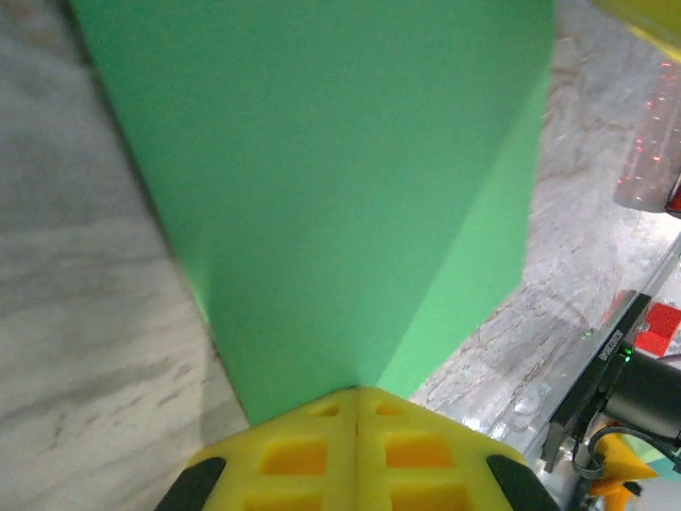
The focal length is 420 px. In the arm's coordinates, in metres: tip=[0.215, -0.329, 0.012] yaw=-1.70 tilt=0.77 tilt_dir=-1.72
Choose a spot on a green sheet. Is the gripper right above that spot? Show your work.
Green sheet: pixel (334, 151)
Going straight down, the gripper lands at: (349, 411)
Error right in the image: about -0.005 m
Error up in the image: about 0.059 m
Image right, in the arm's axes = (cos(yaw), sin(yaw)) = (cos(-1.70), sin(-1.70)) = (-0.129, -0.992)
Image up, in the arm's axes = (-sin(yaw), cos(yaw)) = (0.992, -0.129)
Move = error right * image right + error up * image up = -0.005 * (-0.129, -0.992) + 0.059 * (0.992, -0.129) = (0.059, -0.003) m
Goal = tip + move = (0.215, -0.329) + (0.059, -0.003) = (0.274, -0.332) m
Length of the move = sqrt(0.059^2 + (-0.003)^2) = 0.059 m
Lined up (within 0.02 m)? 0.059 >= 0.02, so no
